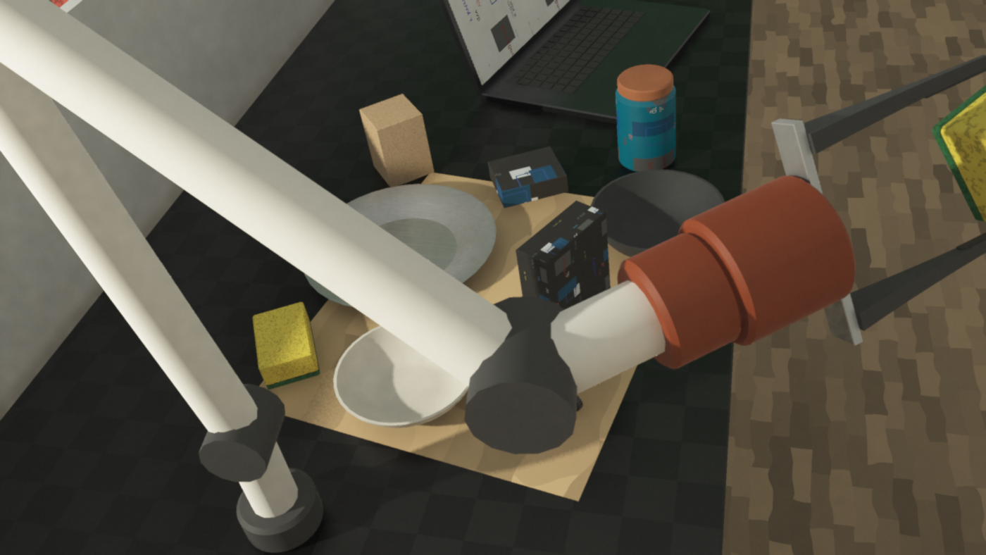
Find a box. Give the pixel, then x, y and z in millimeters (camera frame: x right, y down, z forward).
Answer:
(527,177), at (44, -126, 1144)

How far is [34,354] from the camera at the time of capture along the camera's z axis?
105.7 cm

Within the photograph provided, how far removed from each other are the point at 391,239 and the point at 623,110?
71.0 centimetres

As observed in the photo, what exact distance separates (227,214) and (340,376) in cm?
47.6

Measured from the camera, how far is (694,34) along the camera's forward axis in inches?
55.63

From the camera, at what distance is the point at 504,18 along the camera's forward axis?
138.4 cm

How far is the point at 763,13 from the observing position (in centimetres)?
309.6

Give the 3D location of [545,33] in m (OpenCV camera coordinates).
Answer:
(0.084, -0.393, 1.465)

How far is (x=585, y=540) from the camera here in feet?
2.542

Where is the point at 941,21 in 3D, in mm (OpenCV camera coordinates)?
(1429, -816, 2901)

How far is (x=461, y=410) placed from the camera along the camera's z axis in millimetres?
903

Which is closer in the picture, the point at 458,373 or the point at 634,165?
the point at 458,373

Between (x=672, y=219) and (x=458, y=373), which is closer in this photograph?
(x=458, y=373)

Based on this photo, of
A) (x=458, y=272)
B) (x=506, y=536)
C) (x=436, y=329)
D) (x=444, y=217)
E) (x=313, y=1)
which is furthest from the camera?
(x=313, y=1)

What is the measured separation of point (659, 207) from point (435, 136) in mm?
368

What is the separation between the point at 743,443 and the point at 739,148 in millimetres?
795

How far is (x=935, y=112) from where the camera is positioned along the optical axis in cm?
253.0

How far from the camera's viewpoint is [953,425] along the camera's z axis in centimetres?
174.5
